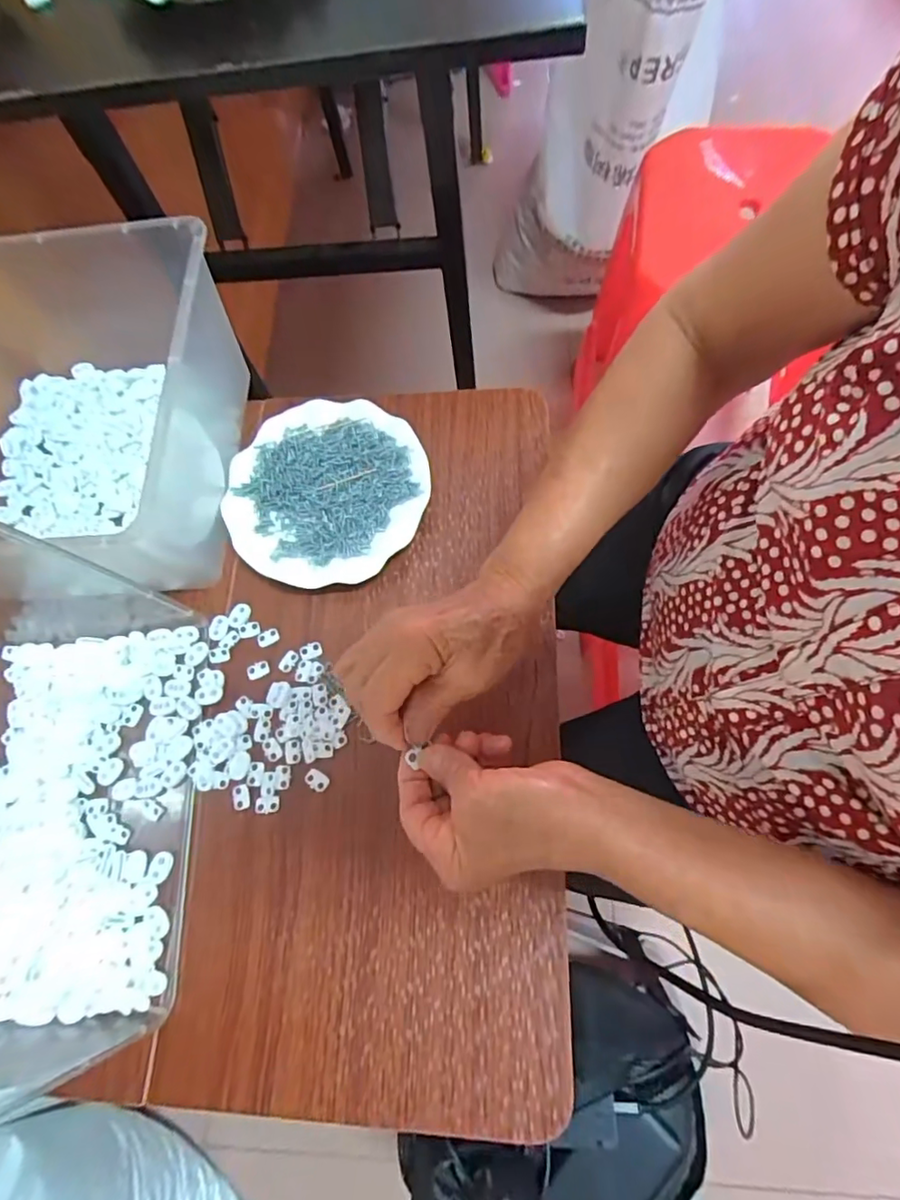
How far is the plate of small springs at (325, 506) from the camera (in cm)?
50.6
